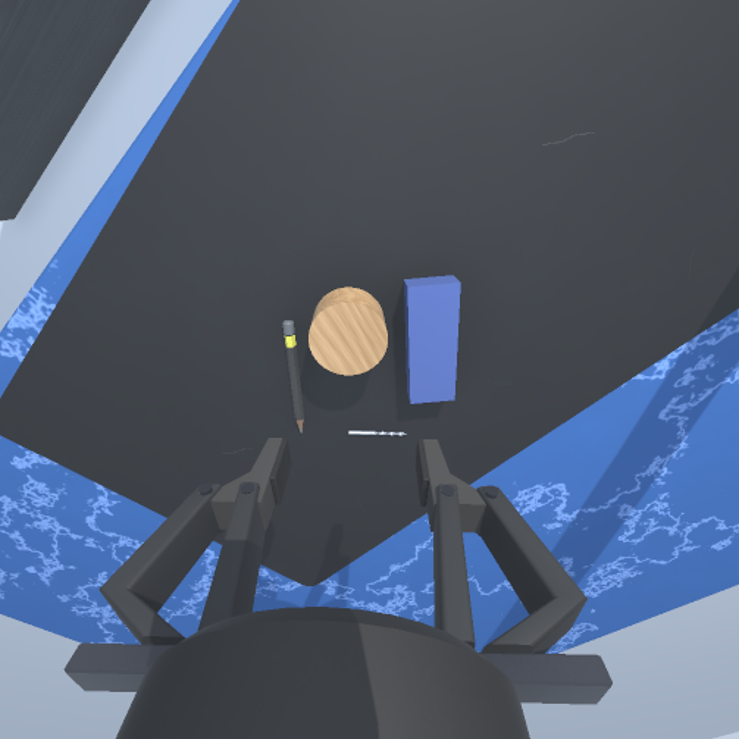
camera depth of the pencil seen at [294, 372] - 262 millimetres
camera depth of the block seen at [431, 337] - 240 millimetres
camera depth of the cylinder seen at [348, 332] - 221 millimetres
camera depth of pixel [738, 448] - 331 millimetres
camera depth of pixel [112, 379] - 267 millimetres
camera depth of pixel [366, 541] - 372 millimetres
